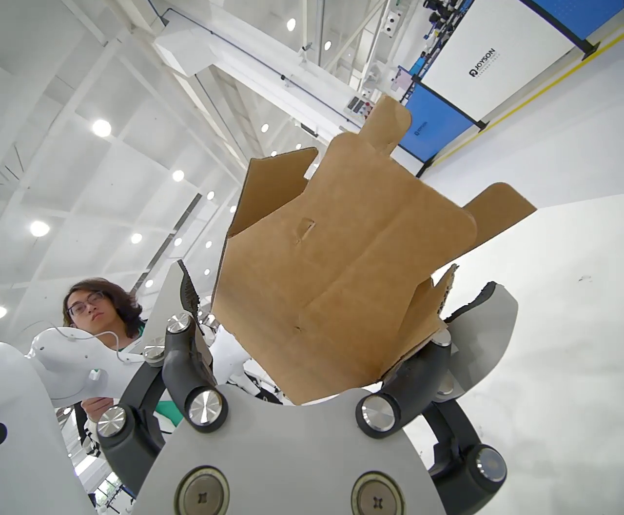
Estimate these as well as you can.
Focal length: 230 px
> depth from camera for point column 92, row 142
3.47 m
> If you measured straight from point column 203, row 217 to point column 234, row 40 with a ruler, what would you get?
3.23 m
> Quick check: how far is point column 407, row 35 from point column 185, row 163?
4.69 m
